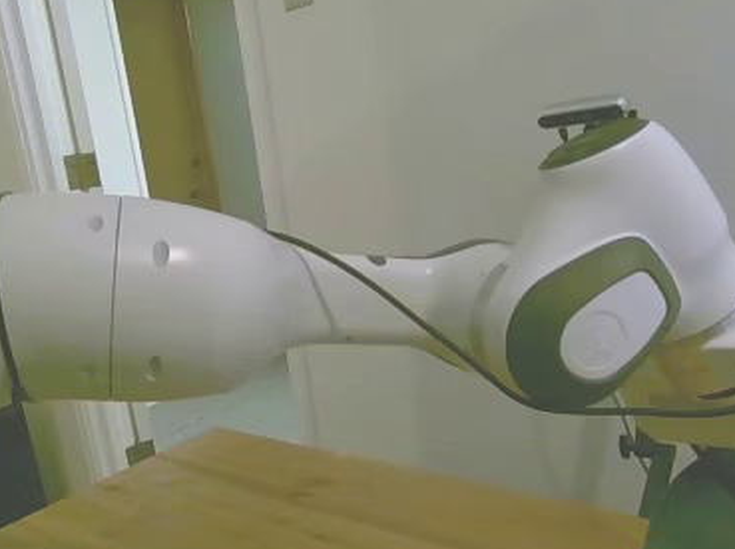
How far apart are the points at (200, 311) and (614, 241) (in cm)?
23.5
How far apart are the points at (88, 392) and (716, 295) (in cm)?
36.2
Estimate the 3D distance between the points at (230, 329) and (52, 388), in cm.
9.3
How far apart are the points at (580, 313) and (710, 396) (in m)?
0.148
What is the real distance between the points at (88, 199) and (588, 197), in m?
0.273
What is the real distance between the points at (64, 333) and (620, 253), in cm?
29.7
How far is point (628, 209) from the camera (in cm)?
44.7
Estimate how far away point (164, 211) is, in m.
0.392
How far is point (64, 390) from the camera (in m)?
0.393
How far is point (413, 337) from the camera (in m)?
0.549
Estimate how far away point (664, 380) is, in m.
0.520
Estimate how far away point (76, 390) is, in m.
0.394
